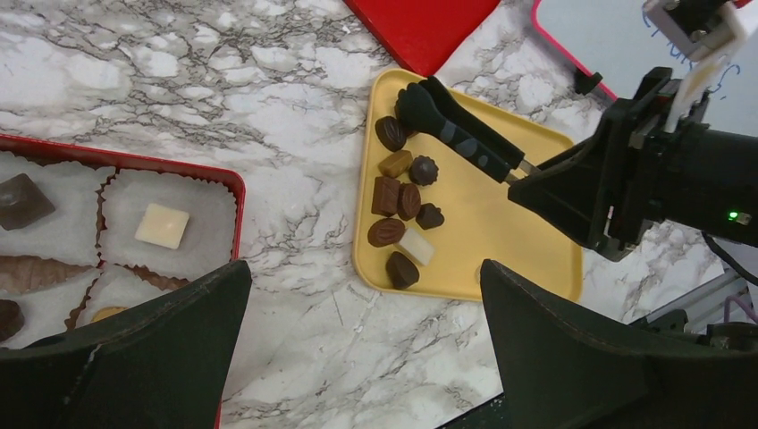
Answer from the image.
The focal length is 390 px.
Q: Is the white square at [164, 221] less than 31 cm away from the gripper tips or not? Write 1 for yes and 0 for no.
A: 1
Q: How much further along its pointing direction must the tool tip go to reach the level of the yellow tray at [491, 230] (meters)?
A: ~0.185 m
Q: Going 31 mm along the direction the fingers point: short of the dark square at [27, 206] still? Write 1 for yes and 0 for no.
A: 1
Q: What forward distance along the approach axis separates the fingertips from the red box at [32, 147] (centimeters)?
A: ~8.9 cm
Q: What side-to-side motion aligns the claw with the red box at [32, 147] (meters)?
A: Left by 0.189 m
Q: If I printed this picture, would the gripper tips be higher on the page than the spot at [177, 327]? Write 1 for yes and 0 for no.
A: 1
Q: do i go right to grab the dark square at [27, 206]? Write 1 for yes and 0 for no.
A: 0
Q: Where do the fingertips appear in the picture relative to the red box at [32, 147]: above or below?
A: Below
